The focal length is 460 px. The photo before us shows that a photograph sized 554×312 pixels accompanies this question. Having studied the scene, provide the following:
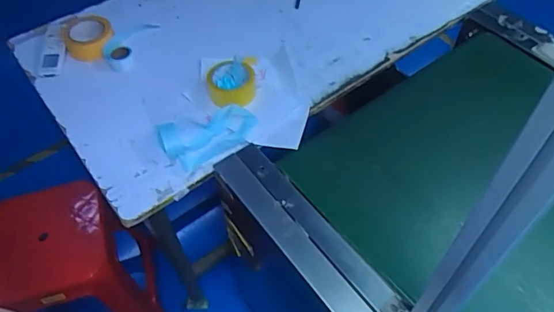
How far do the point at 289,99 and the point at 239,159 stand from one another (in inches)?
7.33

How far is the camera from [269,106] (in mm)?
950

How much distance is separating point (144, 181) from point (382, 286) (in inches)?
18.12

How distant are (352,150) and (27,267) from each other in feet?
3.05

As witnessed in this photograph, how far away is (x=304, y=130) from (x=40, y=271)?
80.8 cm

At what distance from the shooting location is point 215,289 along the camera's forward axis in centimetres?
151.1

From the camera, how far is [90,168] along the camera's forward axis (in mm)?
863

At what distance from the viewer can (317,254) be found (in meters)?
0.73

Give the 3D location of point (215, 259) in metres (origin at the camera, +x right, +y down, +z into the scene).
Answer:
(-0.175, 0.294, 1.294)

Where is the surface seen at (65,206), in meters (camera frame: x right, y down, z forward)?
(-0.575, 0.137, 1.246)

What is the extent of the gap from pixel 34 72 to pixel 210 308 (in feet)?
2.92

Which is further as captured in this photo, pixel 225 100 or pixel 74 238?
pixel 74 238

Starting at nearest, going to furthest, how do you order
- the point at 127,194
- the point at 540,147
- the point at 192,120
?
the point at 540,147
the point at 127,194
the point at 192,120

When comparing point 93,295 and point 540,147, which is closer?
point 540,147

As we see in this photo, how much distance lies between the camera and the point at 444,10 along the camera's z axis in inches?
53.51

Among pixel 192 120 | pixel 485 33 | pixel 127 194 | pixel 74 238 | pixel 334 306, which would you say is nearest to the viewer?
pixel 334 306

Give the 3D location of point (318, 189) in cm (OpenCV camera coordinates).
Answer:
(8.0, 6.5, 88.9)

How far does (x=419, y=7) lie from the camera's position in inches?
53.43

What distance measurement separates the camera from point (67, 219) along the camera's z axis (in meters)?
1.24

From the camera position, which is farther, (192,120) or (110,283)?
(110,283)

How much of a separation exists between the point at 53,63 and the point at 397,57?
78.7cm

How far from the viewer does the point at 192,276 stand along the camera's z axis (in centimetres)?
128.5

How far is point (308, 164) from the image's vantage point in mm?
883
